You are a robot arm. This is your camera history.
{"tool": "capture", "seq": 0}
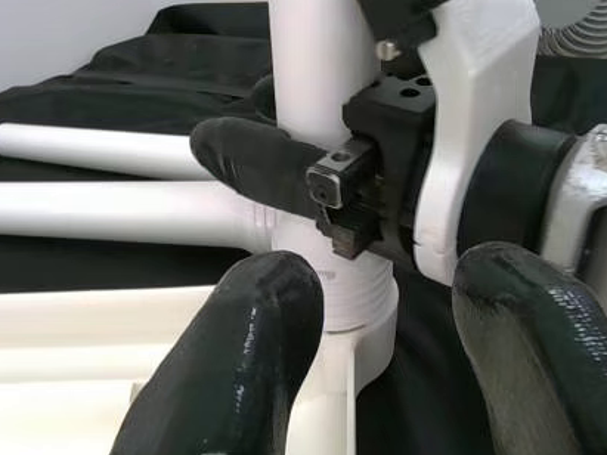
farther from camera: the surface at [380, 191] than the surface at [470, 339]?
Yes
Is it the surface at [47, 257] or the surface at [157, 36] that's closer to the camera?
The surface at [47, 257]
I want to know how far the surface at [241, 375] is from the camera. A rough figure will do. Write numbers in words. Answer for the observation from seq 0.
Seven centimetres
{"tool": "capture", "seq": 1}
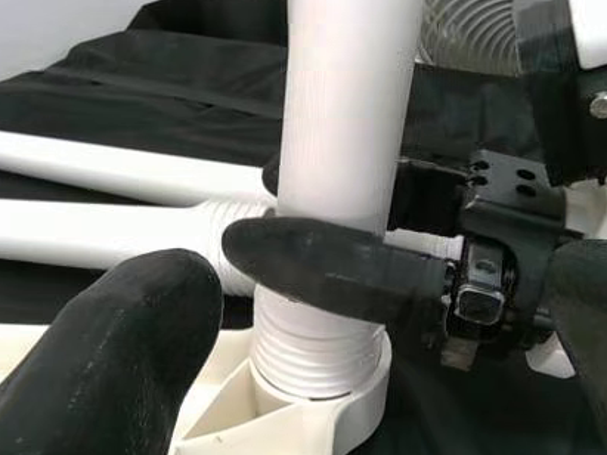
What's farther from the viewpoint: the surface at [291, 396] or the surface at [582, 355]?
The surface at [291, 396]
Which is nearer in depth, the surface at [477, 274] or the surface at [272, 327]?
The surface at [477, 274]
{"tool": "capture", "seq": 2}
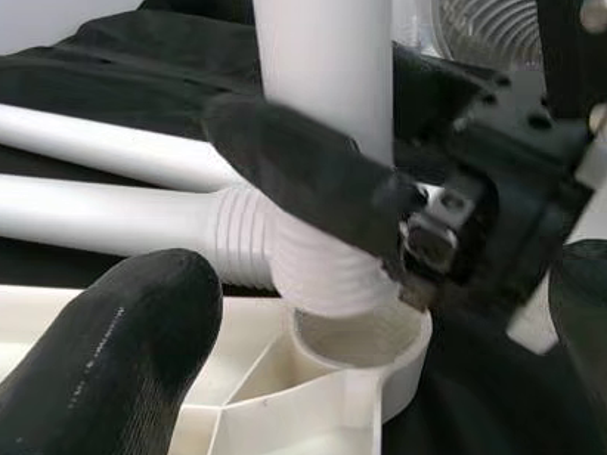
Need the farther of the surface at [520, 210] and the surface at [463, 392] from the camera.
The surface at [463, 392]
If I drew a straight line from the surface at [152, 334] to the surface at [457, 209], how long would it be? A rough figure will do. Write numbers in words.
Nine centimetres
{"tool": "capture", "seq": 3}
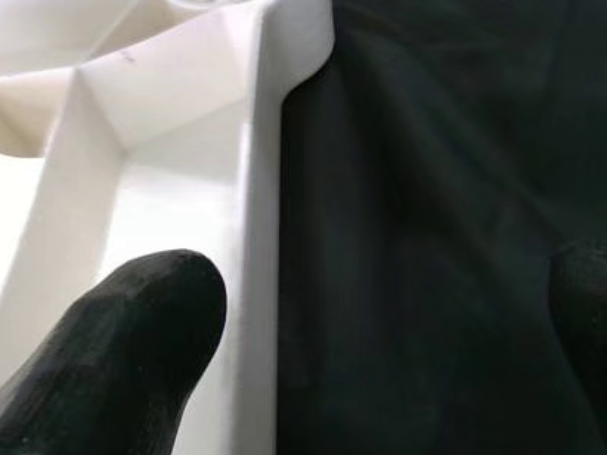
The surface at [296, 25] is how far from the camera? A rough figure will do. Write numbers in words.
Twenty-one centimetres
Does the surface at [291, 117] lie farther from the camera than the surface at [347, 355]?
Yes
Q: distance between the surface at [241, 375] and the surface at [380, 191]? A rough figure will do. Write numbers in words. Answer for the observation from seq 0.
Twelve centimetres
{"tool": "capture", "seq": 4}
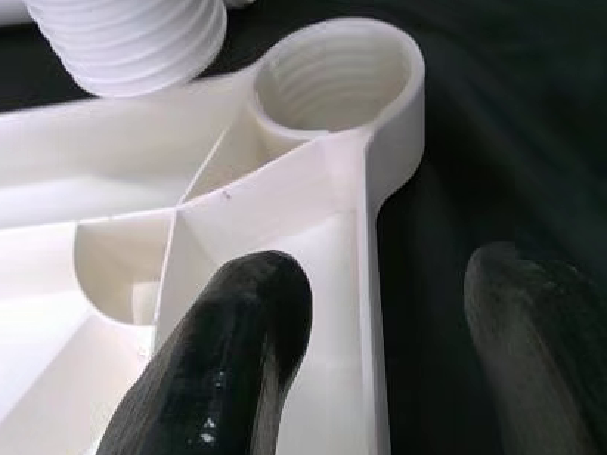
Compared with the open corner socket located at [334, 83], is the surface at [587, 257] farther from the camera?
No
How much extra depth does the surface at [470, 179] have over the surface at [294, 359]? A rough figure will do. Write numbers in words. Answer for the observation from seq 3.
Three centimetres
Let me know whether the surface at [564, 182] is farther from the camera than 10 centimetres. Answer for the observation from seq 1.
Yes
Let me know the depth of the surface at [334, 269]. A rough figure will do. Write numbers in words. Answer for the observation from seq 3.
Eighteen centimetres
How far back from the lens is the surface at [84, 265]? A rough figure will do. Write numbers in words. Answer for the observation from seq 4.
Twenty centimetres
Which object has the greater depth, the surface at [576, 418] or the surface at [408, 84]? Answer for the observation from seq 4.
The surface at [408, 84]
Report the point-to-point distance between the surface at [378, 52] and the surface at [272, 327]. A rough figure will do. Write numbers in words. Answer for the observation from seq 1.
Ten centimetres
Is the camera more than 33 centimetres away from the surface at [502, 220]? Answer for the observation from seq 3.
No
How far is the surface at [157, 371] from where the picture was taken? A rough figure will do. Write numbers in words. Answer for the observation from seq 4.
Seven centimetres
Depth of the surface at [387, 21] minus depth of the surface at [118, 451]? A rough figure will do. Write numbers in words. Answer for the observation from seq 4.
Twenty-two centimetres
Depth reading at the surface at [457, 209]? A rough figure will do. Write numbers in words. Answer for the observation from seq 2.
Fourteen centimetres
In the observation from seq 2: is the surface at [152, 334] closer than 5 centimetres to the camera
No
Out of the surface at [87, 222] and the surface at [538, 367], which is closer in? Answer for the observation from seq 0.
The surface at [538, 367]
